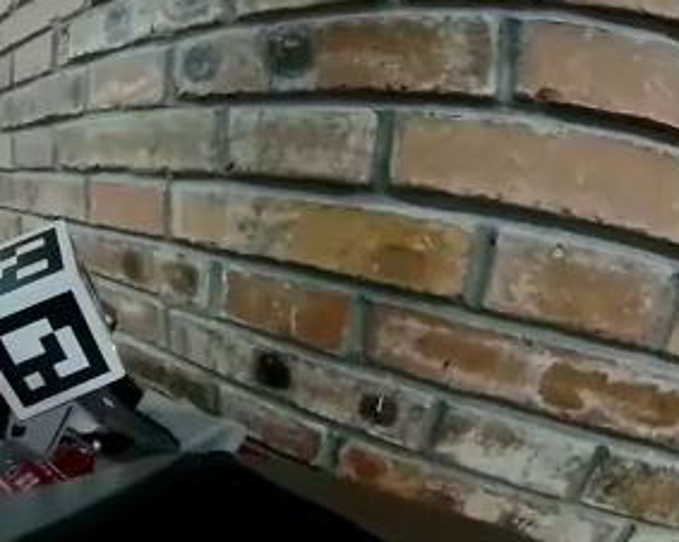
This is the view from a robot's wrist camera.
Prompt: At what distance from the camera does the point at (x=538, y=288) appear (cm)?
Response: about 22.0 centimeters

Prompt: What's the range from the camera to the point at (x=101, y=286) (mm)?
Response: about 342 millimeters

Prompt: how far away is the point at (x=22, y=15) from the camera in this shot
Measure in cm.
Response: about 29.6 centimeters

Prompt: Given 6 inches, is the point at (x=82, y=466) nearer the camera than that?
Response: no

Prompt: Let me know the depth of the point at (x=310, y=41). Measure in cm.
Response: about 22.5 centimeters

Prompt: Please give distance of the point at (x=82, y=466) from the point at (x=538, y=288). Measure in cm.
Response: about 35.3 centimeters

